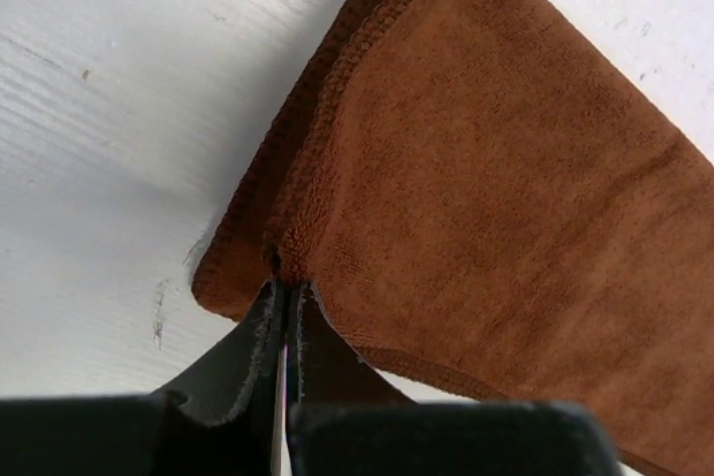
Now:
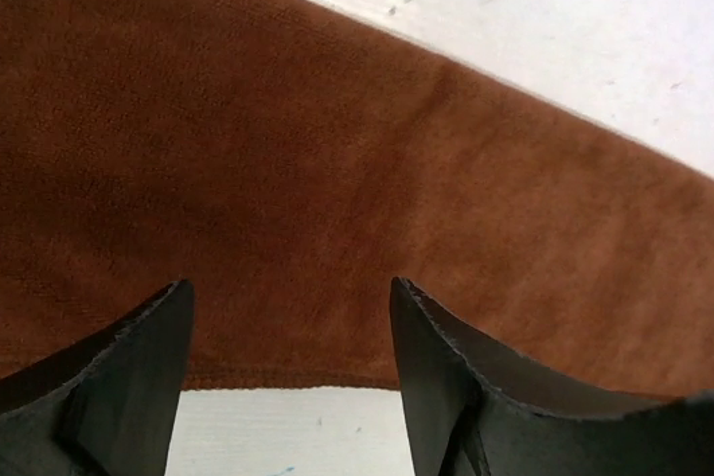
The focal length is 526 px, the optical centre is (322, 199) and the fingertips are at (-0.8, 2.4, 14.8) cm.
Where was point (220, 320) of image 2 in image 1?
[426, 311]
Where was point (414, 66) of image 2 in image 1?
[658, 127]
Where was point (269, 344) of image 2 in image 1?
[450, 343]
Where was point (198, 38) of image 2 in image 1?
[517, 58]
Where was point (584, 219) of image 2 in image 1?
out of view
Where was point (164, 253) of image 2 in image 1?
[418, 240]
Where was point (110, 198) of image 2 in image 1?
[405, 182]
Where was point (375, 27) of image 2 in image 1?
[635, 87]
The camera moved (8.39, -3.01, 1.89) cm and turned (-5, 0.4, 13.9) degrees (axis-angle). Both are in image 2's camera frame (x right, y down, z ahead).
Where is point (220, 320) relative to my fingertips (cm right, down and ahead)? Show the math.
Match in image 1: (426, 311)
Lens distortion: small
With the camera's turn undone = (426, 311) rotated by (5, -0.4, -13.9) degrees = (439, 237)
Disparity in x = 439 - 220 = 219 px
Pixels from centre = 439 - 322 = 117 px
Depth = (focal length * move right - pixels from centre * move ahead) / disparity = (526 * 8.39 - 117 * 1.89) / 219 = (4413.14 - 221.13) / 219 = 4192.01 / 219 = 19.1 cm
Right of the camera = (x - centre x) * depth / focal length = (220 - 322) * 19.1 / 526 = -3.7 cm
Down from the camera = (y - centre y) * depth / focal length = (320 - 199) * 19.1 / 526 = 4.4 cm
Offset = (right, down, depth) - fingertips = (-3.7, 4.4, 19.1) - (-0.8, 2.4, 14.8) = (-2.9, 2.0, 4.3) cm
Between the fingers? no
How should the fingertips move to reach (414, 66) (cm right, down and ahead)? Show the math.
Match in image 1: (658, 127)
Lens distortion: small
With the camera's turn undone = (658, 127) rotated by (5, -0.4, -13.9) degrees = (627, 0)
Disparity in x = 627 - 414 = 213 px
Pixels from centre = 627 - 322 = 305 px
Depth = (focal length * move right - pixels from centre * move ahead) / disparity = (526 * 8.39 - 305 * 1.89) / 213 = (4413.14 - 576.45) / 213 = 3836.69 / 213 = 18.0 cm
Right of the camera = (x - centre x) * depth / focal length = (414 - 322) * 18.0 / 526 = 3.1 cm
Down from the camera = (y - centre y) * depth / focal length = (66 - 199) * 18.0 / 526 = -4.6 cm
Offset = (right, down, depth) - fingertips = (3.1, -4.6, 18.0) - (-0.8, 2.4, 14.8) = (3.9, -7.0, 3.2) cm
Between the fingers? no
